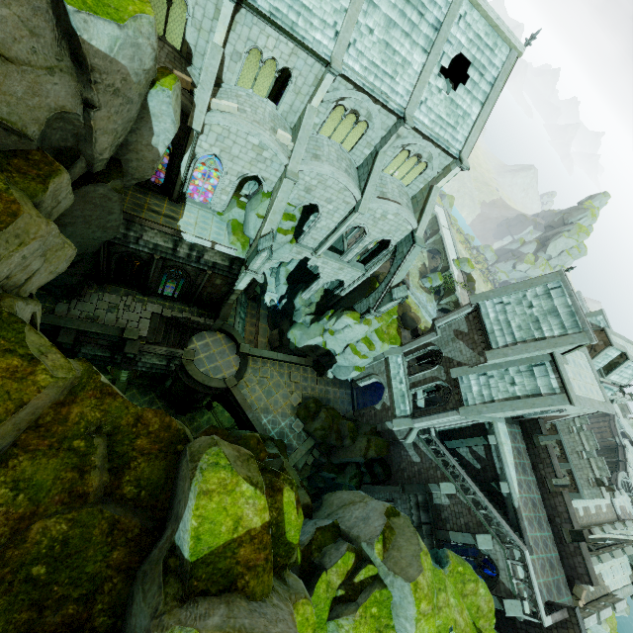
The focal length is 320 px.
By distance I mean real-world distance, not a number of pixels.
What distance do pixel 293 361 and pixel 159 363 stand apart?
12154 mm

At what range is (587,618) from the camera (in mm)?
25562

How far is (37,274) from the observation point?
10.8 meters

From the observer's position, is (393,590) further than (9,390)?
Yes

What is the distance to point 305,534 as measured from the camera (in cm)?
1506

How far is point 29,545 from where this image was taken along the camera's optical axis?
7598 mm

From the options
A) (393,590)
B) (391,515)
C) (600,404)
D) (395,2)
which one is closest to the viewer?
(393,590)

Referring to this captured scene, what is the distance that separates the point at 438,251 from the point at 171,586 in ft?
214

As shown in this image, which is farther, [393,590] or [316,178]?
[316,178]

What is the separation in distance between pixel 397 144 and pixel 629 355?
36.7 meters

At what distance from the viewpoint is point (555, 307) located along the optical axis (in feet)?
72.3

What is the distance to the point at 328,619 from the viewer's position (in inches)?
488

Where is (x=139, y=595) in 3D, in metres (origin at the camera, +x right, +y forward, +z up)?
(-4.26, 7.64, -6.75)

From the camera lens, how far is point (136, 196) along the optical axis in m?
20.9

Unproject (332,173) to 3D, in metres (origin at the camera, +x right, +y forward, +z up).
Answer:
(1.09, 21.05, 9.50)

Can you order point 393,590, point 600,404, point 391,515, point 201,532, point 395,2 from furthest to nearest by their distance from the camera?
point 600,404
point 395,2
point 391,515
point 393,590
point 201,532

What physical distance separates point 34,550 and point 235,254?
19.1 meters

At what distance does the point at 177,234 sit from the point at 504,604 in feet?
103

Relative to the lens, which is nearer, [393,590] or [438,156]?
[393,590]

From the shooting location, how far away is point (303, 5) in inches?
661

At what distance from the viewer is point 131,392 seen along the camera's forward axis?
3077 centimetres

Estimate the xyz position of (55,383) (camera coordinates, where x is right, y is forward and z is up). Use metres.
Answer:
(-7.46, 9.06, -1.91)

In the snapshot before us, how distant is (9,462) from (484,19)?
32.1 metres
